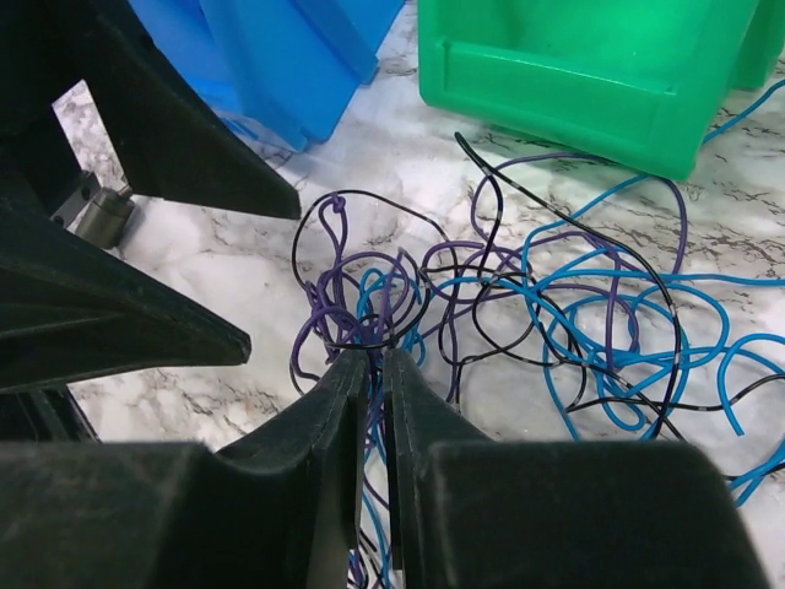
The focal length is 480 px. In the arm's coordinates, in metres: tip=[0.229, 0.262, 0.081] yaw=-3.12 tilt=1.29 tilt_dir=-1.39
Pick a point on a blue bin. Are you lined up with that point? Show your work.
Blue bin: at (279, 66)
Where the gripper would land if lowered vertically: (458, 394)
Gap right in the picture ≈ -0.062 m
Gap up in the picture ≈ 0.159 m
Picture right, in the arm's axes = (cos(yaw), sin(yaw)) = (cos(-3.12), sin(-3.12)) = (-1.000, -0.022)
Picture up, in the arm's axes = (-sin(yaw), cos(yaw)) = (0.022, -1.000)
Move = gap right × picture right + gap up × picture up = -0.062 × (-1.000, -0.022) + 0.159 × (0.022, -1.000) = (0.065, -0.158) m
Target = tip + move = (0.229, 0.262) + (0.065, -0.158) = (0.294, 0.104) m
Distance to move = √(0.065² + (-0.158)²) = 0.171 m
Lined up (within 0.02 m)? 0.171 ≥ 0.02, so no
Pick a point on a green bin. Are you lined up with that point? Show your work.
Green bin: at (620, 80)
Where the gripper would land if lowered vertically: (458, 394)
Gap right in the picture ≈ 0.083 m
Gap up in the picture ≈ 0.088 m
Picture right, in the arm's axes = (cos(yaw), sin(yaw)) = (cos(-3.12), sin(-3.12)) = (-1.000, -0.022)
Picture up, in the arm's axes = (-sin(yaw), cos(yaw)) = (0.022, -1.000)
Move = gap right × picture right + gap up × picture up = 0.083 × (-1.000, -0.022) + 0.088 × (0.022, -1.000) = (-0.081, -0.090) m
Target = tip + move = (0.229, 0.262) + (-0.081, -0.090) = (0.148, 0.172) m
Distance to move = √((-0.081)² + (-0.090)²) = 0.121 m
Lined up (within 0.02 m)? 0.121 ≥ 0.02, so no
